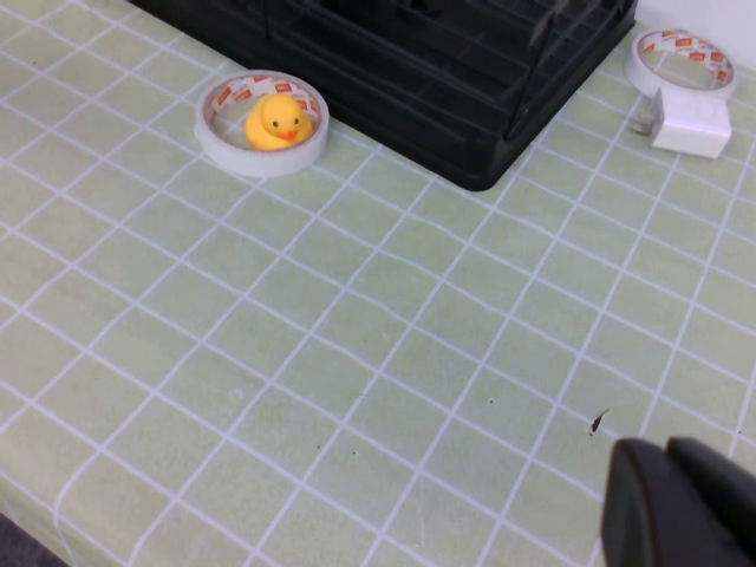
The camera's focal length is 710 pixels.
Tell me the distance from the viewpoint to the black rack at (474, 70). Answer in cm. 58.0 cm
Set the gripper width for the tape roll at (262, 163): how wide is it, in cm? 9.3 cm
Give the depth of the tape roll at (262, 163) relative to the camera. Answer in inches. 19.5 in
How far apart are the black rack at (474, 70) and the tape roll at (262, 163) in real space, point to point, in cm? 20.0 cm
